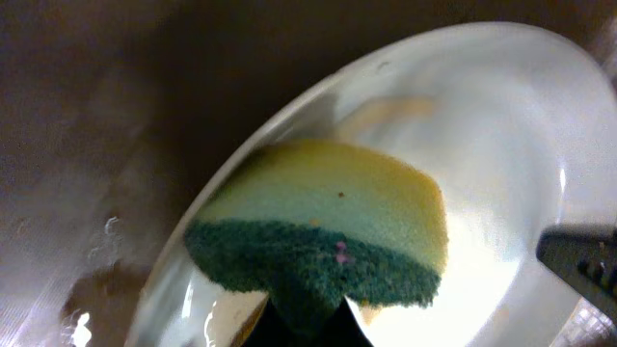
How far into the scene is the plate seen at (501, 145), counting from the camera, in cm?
11.8 cm.

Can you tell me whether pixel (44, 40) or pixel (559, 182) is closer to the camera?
The nearer one is pixel (44, 40).

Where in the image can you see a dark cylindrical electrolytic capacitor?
This image doesn't seem to have a dark cylindrical electrolytic capacitor in it.

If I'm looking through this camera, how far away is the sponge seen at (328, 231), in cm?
It's 6.7 cm away.

